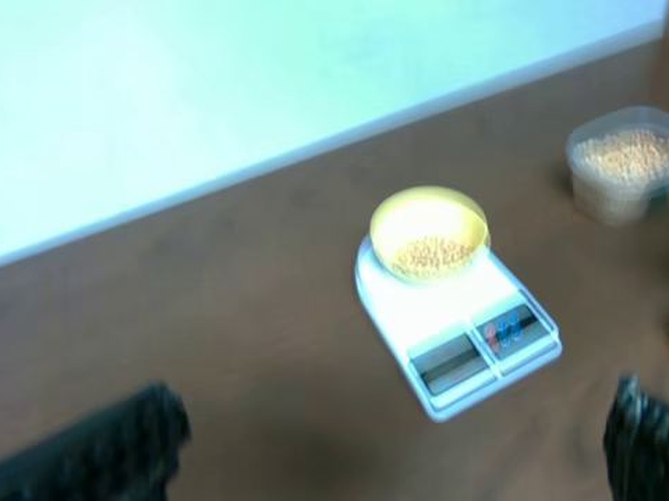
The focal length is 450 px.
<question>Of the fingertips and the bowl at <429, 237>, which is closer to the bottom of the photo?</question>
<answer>the fingertips</answer>
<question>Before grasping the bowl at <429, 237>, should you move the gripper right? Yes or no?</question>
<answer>yes</answer>
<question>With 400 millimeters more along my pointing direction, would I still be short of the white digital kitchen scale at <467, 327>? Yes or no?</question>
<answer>no</answer>
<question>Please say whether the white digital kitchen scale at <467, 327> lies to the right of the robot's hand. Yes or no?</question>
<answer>yes</answer>
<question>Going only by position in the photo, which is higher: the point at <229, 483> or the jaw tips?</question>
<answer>the jaw tips</answer>
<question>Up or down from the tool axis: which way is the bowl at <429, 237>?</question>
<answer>down</answer>
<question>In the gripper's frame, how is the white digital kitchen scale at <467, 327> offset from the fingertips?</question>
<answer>right by 69 millimeters, then down by 194 millimeters, then forward by 301 millimeters</answer>
